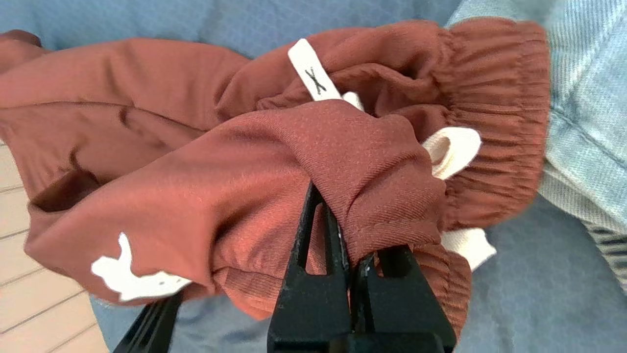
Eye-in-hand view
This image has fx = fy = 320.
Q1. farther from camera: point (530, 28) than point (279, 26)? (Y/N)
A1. N

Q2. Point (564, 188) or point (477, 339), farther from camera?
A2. I'd go with point (477, 339).

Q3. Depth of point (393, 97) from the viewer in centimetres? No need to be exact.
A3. It's about 15 cm away.

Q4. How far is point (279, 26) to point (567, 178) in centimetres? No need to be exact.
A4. ~19 cm

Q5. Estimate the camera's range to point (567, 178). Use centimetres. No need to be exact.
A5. Somewhere near 12 cm.

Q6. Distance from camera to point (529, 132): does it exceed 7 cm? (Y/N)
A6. Y

